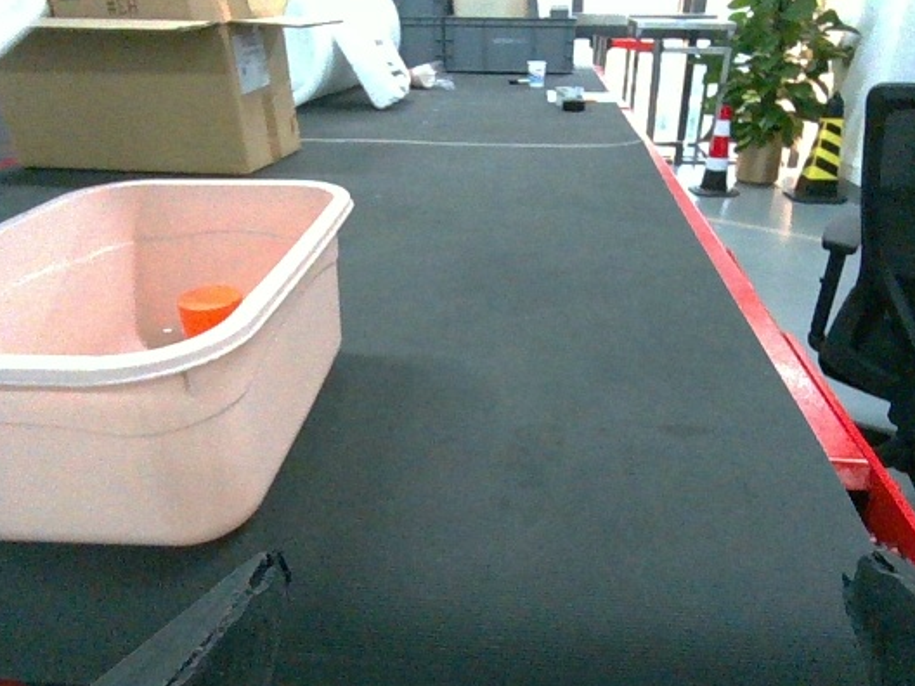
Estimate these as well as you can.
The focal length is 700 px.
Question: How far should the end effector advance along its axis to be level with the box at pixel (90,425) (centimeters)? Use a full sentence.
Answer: The axial distance from the jaws to the box at pixel (90,425) is 22.1 cm.

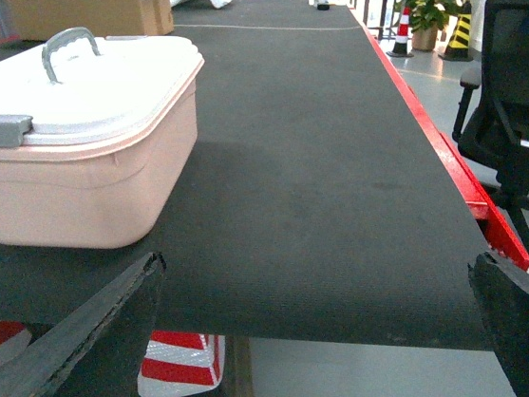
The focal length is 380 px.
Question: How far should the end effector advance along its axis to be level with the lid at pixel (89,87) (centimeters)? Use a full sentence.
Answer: The axial distance from the jaws to the lid at pixel (89,87) is 30.8 cm.

